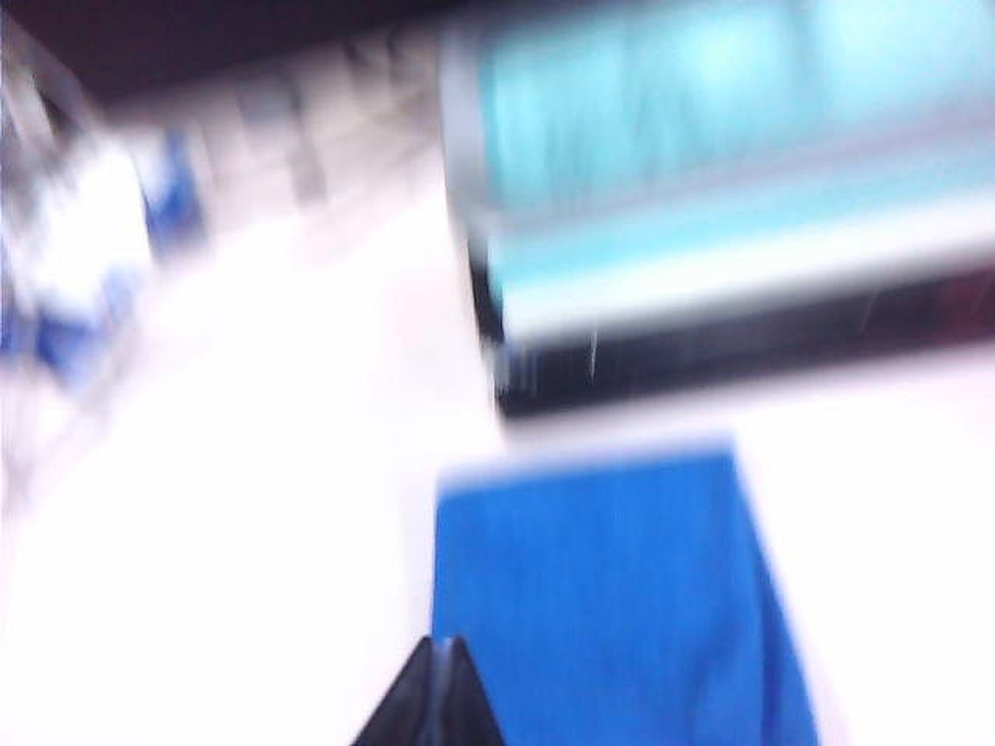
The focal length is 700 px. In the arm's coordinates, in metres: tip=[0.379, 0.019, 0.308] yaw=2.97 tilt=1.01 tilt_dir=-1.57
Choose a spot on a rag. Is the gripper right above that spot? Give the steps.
Rag: pixel (599, 608)
Going straight down, the gripper lands at: (636, 687)
Gap right in the image ≈ -0.015 m
Gap up in the image ≈ 0.034 m
Image right, in the arm's axes = (cos(yaw), sin(yaw)) = (cos(2.97), sin(2.97)) = (-0.985, 0.171)
Image up, in the arm's axes = (-sin(yaw), cos(yaw)) = (-0.171, -0.985)
Move = gap right × image right + gap up × image up = -0.015 × (-0.985, 0.171) + 0.034 × (-0.171, -0.985) = (0.009, -0.036) m
Goal = tip + move = (0.379, 0.019) + (0.009, -0.036) = (0.388, -0.017) m
Length of the move = √(0.009² + (-0.036)²) = 0.037 m
Lined up (within 0.02 m)? 0.037 ≥ 0.02, so no
